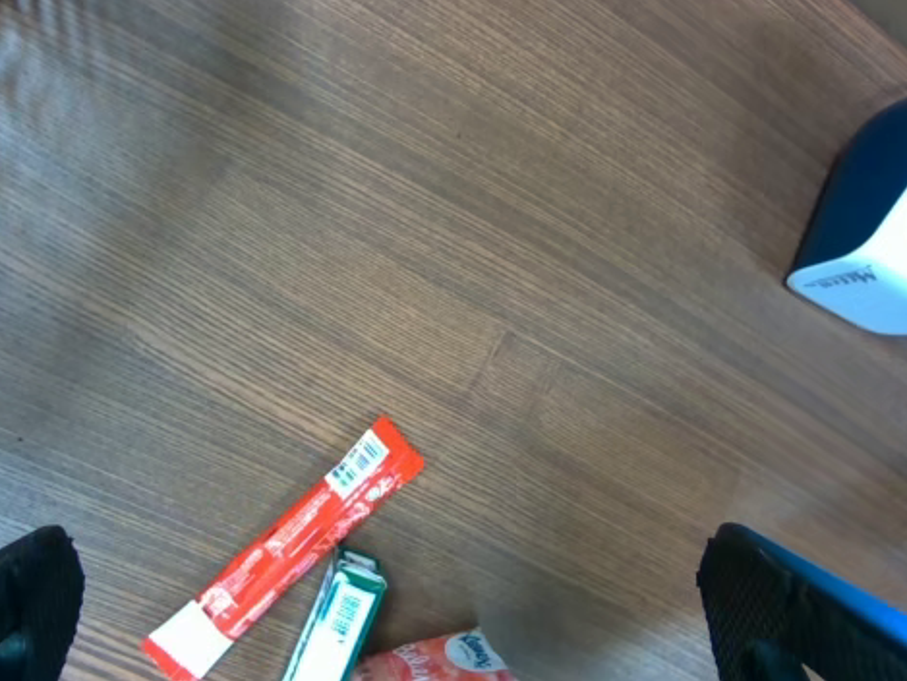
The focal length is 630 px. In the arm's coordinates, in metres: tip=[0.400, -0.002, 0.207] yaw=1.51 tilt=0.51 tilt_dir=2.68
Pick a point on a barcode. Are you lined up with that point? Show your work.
Barcode: at (368, 451)
Spot straight below the gripper: (295, 411)
Offset right in the picture ~ 0.035 m
Offset up in the picture ~ -0.020 m
Picture right, in the arm's axes = (cos(yaw), sin(yaw)) = (cos(1.51), sin(1.51)) = (0.061, 0.998)
Picture up, in the arm's axes = (-sin(yaw), cos(yaw)) = (-0.998, 0.061)
Move = offset right * picture right + offset up * picture up = 0.035 * (0.061, 0.998) + (-0.020) * (-0.998, 0.061) = (0.022, 0.034) m
New position = tip + move = (0.400, -0.002) + (0.022, 0.034) = (0.422, 0.032) m
Distance to move = sqrt(0.022**2 + 0.034**2) = 0.040 m
Lined up (within 0.02 m)? 0.040 >= 0.02, so no
